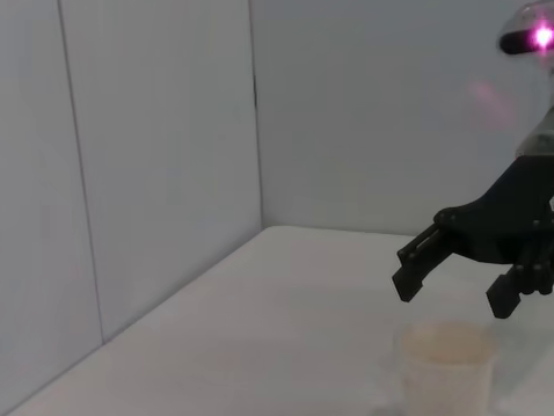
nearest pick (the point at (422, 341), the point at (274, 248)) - the point at (422, 341)
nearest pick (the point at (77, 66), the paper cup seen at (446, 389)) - the paper cup seen at (446, 389)
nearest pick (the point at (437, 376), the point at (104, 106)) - the point at (437, 376)
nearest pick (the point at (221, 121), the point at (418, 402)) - the point at (418, 402)
